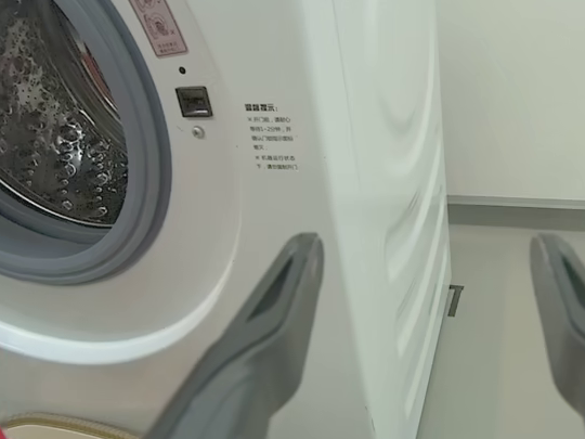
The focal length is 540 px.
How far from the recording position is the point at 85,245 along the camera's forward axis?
50.3cm

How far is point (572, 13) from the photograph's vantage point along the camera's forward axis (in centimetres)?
72.8

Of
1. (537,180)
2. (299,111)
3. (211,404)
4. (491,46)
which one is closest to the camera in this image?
(211,404)

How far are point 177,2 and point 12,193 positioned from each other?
0.35 metres

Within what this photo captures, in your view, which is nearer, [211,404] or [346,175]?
[211,404]

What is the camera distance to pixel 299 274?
93 mm

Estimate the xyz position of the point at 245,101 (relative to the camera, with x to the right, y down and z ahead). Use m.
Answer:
(-0.028, -0.072, 0.332)

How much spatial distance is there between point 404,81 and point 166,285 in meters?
0.28

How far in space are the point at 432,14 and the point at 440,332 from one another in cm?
43.4

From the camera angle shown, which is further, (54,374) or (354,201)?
(54,374)

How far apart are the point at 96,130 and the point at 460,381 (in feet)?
1.72

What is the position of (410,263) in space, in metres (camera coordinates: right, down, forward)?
(0.123, 0.047, 0.549)

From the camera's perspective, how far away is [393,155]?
47.2 centimetres

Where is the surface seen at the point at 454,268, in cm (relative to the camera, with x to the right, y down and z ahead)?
(27.9, 8.6, 89.4)

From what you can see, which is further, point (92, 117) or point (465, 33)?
point (465, 33)

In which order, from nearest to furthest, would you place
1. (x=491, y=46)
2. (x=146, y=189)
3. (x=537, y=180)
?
(x=146, y=189) → (x=491, y=46) → (x=537, y=180)

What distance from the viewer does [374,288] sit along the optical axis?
43.3 centimetres

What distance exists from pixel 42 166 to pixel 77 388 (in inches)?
8.70

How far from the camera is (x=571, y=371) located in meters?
0.08

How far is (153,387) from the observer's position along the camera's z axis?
1.690ft

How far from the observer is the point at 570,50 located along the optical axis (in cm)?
75.6

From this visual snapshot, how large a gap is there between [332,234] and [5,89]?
40.4 cm

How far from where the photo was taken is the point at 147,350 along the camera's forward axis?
19.45 inches
